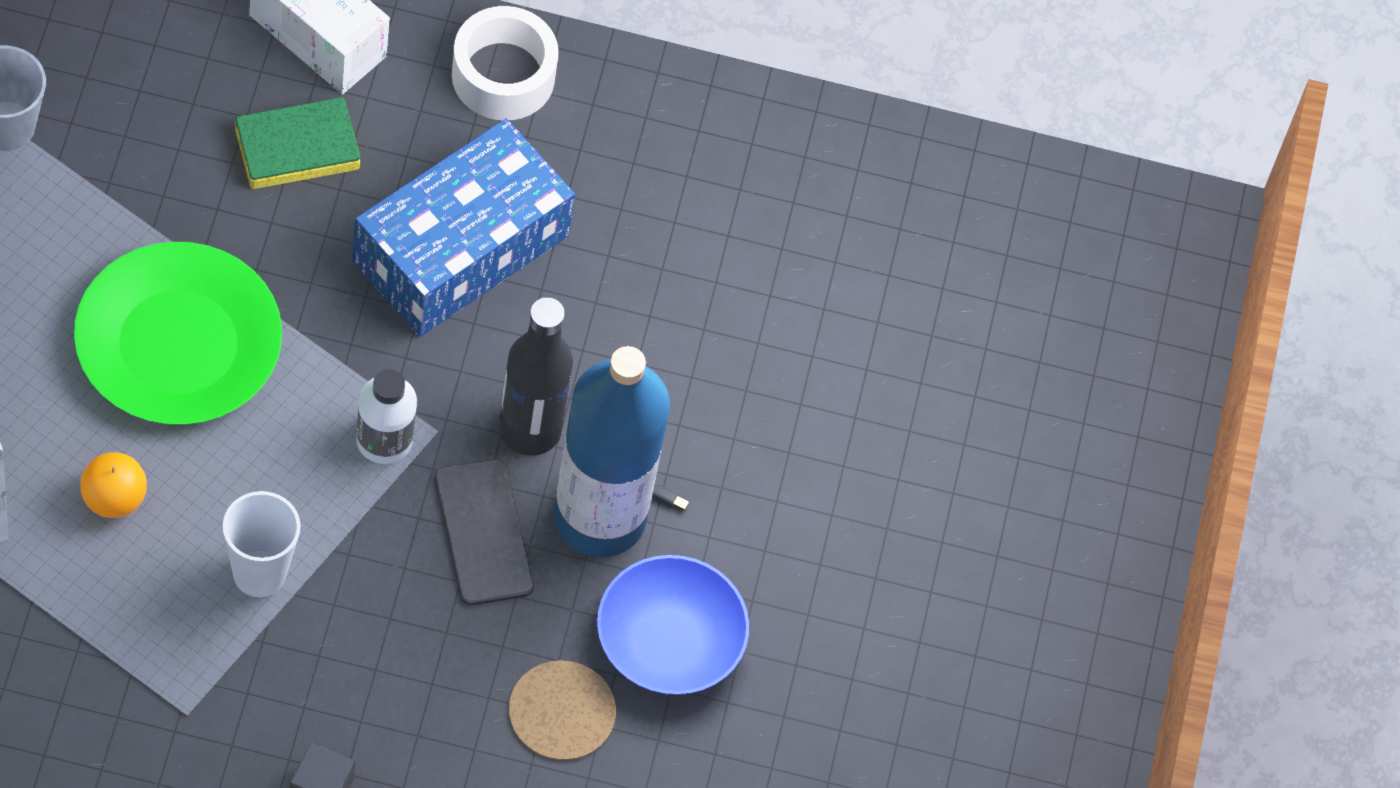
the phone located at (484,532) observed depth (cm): 453
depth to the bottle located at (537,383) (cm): 446
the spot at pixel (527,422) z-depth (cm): 452
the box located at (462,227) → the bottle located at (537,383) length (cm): 21
